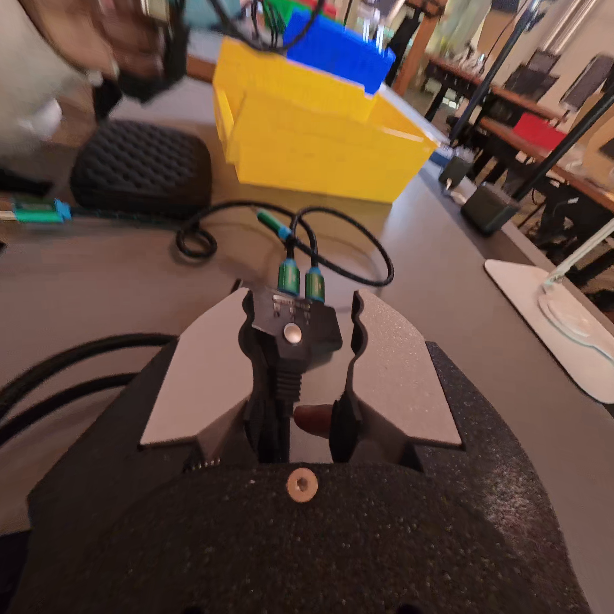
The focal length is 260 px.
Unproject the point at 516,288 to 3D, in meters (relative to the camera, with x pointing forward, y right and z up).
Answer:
(0.385, 0.313, 0.027)

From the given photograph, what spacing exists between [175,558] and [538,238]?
2.81 m

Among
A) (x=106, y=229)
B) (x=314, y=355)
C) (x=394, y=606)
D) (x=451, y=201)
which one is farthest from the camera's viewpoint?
(x=451, y=201)

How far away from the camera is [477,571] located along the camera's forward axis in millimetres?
40

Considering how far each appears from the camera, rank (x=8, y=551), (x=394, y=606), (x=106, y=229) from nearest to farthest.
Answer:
(x=394, y=606) → (x=8, y=551) → (x=106, y=229)

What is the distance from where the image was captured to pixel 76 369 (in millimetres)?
160

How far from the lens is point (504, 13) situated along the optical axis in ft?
6.10

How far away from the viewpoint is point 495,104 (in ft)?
6.36

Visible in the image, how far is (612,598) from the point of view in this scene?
16.9 centimetres

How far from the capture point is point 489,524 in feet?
0.16

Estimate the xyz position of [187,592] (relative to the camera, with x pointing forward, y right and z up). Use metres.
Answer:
(0.038, -0.018, -0.042)

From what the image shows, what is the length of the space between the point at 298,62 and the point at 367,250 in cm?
69.2

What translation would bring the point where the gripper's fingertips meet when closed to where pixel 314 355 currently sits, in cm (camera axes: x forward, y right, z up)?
(5.3, 0.8, -4.5)

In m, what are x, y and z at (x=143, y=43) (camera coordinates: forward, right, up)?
(0.189, -0.120, 0.193)

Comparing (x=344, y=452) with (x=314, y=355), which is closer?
(x=344, y=452)

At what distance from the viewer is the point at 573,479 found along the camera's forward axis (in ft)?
0.71

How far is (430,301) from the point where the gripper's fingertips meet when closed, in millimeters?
224

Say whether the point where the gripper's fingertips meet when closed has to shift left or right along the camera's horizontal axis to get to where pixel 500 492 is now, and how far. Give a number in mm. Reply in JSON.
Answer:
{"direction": "right", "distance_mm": 41}

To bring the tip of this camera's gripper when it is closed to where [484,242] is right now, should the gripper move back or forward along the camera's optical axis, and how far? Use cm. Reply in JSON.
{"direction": "forward", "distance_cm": 32.2}

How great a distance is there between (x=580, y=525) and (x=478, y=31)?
7.18m

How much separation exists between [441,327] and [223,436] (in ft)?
0.92

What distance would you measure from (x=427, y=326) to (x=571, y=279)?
196.3 centimetres

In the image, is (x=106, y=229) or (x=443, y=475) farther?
(x=106, y=229)

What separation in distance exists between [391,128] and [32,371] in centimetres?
55.0

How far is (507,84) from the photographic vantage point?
263.4cm

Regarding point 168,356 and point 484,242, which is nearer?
point 168,356

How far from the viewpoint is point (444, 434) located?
6.3 centimetres
